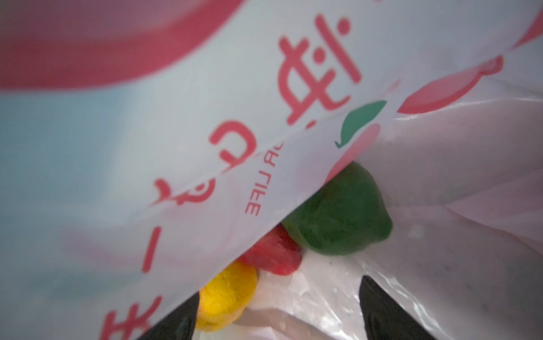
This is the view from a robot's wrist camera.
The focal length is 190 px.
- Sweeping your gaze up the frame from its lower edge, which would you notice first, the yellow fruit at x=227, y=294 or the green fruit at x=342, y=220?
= the yellow fruit
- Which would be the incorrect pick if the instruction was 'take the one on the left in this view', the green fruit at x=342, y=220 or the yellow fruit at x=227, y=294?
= the green fruit
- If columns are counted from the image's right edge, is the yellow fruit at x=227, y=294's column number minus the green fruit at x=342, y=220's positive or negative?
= positive
